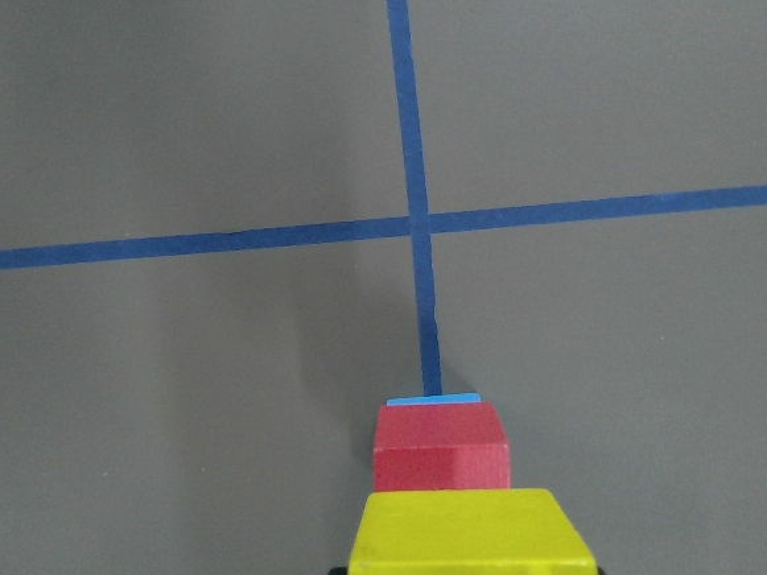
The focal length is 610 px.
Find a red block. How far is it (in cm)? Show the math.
Location: (440, 449)
Opposite edges: (374, 444), (507, 441)
Size in pixels = sqrt((507 - 374)^2 + (444 - 441)^2) = 133 px
Physical size ≈ 5.1 cm
Depth = focal length * physical size / size in pixels = 610 * 5.1 / 133 = 23.4 cm
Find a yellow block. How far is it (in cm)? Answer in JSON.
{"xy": [467, 534], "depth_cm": 14.9}
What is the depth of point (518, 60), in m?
0.305
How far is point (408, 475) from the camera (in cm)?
23.0
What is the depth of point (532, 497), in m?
0.167
